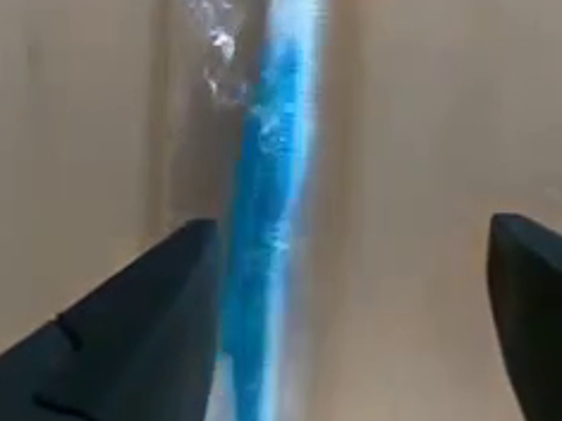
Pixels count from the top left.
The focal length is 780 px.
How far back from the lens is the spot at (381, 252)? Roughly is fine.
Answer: ~125 mm
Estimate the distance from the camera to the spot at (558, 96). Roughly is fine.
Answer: ~121 mm
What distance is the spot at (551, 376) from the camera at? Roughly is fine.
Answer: ~91 mm
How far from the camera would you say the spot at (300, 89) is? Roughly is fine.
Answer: ~120 mm
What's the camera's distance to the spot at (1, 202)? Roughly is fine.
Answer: ~126 mm
